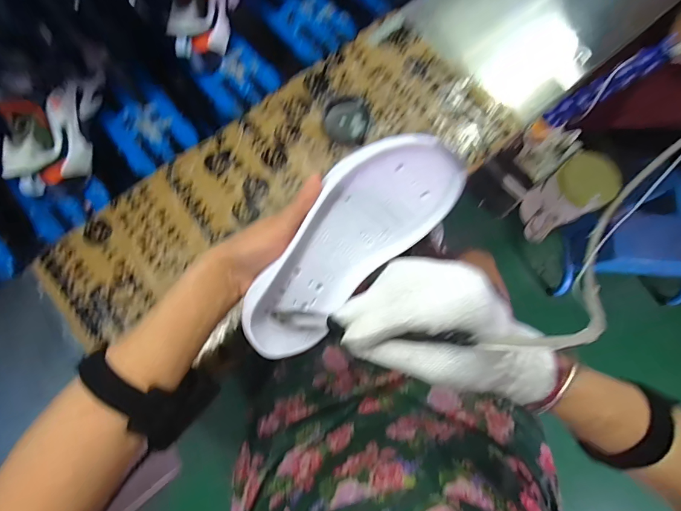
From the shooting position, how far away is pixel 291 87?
0.478 m

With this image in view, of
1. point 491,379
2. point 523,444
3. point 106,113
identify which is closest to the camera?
point 491,379

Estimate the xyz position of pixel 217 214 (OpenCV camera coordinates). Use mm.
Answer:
(-148, -49, 442)

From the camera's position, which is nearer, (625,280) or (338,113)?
(338,113)

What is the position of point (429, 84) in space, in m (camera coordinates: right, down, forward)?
(0.116, -0.223, 0.482)

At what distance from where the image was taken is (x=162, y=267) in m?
0.432

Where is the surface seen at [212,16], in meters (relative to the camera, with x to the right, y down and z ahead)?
(-0.165, -0.309, 0.477)

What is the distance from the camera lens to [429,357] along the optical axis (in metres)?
0.251

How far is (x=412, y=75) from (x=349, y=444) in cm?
46.3

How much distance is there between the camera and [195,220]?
0.440 metres

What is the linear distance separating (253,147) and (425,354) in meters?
0.335

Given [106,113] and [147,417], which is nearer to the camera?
[147,417]

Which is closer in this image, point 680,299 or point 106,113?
point 106,113

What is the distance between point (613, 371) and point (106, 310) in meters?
1.787

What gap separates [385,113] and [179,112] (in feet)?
0.946

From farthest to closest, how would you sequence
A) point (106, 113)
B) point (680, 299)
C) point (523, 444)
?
point (680, 299) → point (106, 113) → point (523, 444)

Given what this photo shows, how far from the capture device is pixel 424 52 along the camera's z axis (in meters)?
0.494

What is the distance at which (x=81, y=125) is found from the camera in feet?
1.485

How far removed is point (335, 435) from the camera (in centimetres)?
43.1

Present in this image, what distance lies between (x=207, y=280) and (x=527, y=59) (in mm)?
1066

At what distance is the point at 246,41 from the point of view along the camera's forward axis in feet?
1.778

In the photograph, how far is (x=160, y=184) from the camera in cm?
44.6

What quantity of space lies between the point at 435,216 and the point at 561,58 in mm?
859
